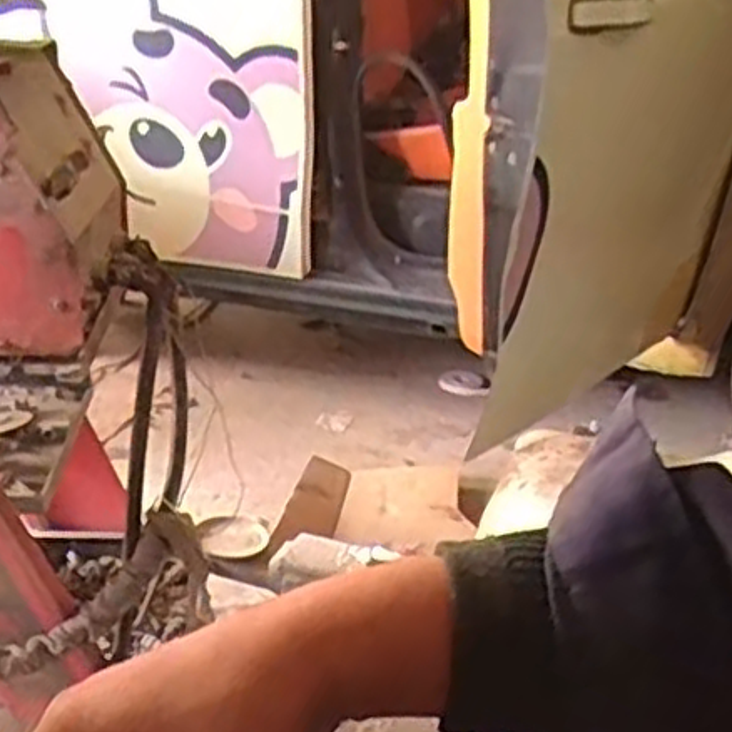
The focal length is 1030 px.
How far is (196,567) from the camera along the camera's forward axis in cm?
124.4

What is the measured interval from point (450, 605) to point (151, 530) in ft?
2.956

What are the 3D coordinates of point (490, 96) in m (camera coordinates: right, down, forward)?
(0.164, -0.354, 1.497)

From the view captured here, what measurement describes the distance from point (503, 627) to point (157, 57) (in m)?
2.177

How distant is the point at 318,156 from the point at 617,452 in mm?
2069

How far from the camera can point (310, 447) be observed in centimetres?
224.5

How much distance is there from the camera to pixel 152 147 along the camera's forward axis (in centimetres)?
242.9

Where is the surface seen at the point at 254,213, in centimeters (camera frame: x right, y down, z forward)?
(-25.7, -33.4, 241.2)

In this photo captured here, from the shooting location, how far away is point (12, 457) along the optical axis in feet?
4.107

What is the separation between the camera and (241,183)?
240.6 centimetres

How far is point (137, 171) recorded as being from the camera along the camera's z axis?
96.55 inches

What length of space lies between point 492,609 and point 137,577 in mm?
901

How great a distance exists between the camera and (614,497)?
37.1 centimetres

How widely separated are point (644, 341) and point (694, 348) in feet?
0.326

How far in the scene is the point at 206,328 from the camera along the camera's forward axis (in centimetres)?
260.8

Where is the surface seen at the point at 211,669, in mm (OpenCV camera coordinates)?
(-54, 106, 345)

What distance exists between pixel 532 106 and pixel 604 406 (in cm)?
95.8

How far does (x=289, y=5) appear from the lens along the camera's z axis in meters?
2.310
